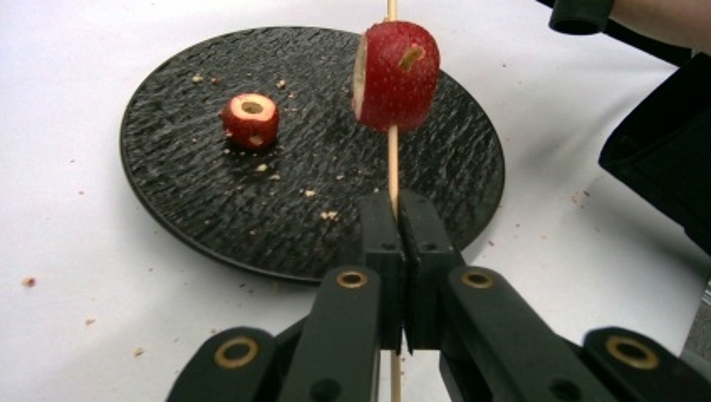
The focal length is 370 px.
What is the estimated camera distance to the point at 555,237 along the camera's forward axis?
0.207m

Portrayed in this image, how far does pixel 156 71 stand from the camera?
208 mm

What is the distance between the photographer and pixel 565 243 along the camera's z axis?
206mm

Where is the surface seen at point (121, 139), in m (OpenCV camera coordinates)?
(-0.111, -0.029, 0.172)

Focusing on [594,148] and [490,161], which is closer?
[490,161]

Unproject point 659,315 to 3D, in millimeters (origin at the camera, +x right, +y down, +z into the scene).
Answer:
(155, 58, 184)

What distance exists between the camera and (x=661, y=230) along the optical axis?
0.738 ft

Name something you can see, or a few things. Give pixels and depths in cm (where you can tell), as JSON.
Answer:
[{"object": "red apple chunk", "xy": [396, 76], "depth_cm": 8.0}, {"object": "thin wooden skewer", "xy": [391, 158]}, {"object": "black slate plate", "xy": [168, 168], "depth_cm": 17.2}]

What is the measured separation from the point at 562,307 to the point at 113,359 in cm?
19.8

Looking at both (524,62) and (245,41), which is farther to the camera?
(524,62)

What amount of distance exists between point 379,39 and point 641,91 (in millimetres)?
374

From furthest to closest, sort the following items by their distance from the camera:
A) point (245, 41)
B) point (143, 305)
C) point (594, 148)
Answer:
point (594, 148) > point (245, 41) > point (143, 305)

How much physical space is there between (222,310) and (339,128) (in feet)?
0.410

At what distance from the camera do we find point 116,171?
0.188 m

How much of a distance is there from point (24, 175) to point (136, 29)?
151 mm

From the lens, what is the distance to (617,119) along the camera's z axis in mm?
300

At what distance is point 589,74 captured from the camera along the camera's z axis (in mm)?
345

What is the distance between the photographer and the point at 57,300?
144mm
